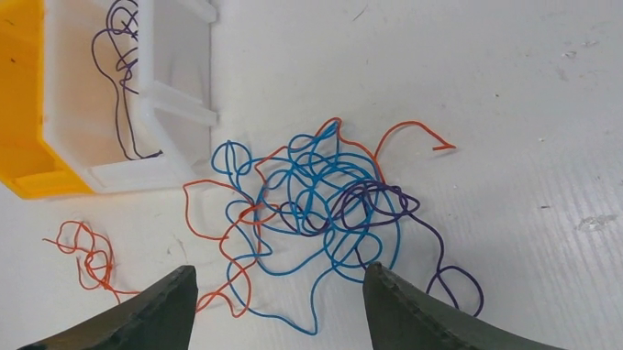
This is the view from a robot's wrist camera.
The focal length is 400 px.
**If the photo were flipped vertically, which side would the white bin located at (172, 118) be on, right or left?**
Left.

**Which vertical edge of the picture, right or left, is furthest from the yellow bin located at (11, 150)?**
Right.

